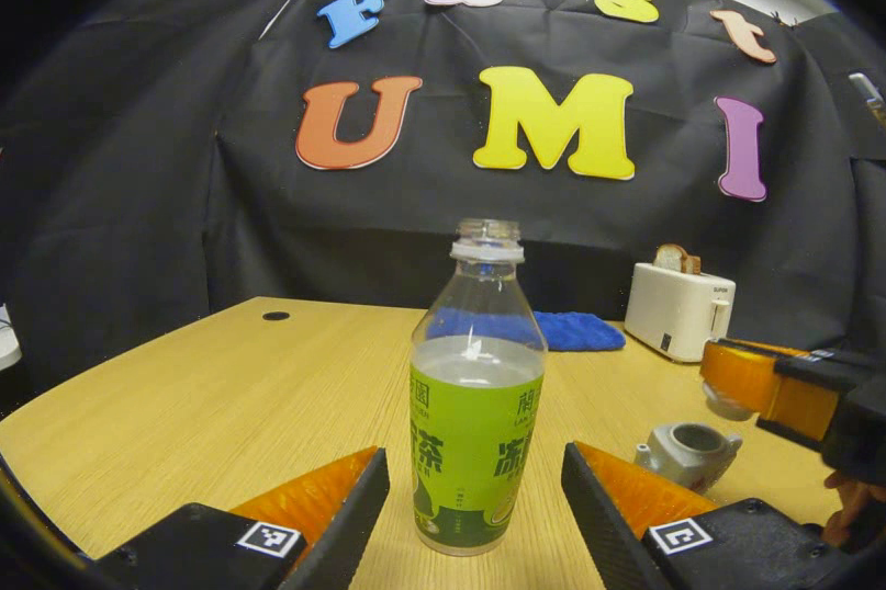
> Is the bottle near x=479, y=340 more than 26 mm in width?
yes
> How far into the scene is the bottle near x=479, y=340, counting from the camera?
125 mm
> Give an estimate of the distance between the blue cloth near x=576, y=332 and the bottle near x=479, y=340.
450 mm
